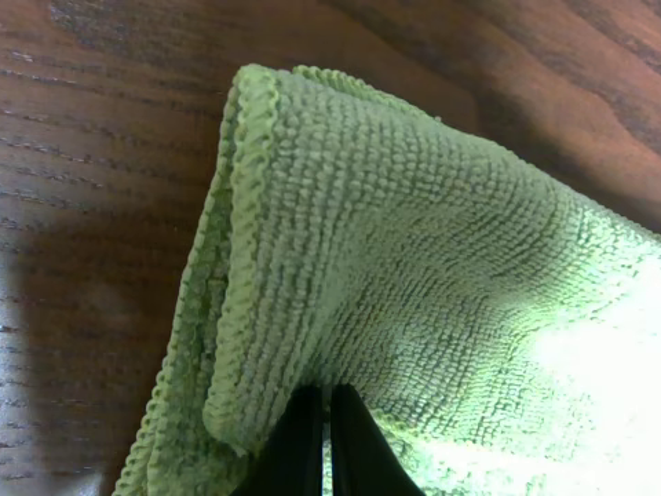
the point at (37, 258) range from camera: 2.8 inches
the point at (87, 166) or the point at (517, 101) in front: the point at (87, 166)
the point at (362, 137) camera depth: 2.9 inches
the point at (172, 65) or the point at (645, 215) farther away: the point at (645, 215)
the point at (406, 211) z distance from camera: 3.2 inches
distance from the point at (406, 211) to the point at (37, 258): 2.5 inches
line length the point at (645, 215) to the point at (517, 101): 2.3 inches
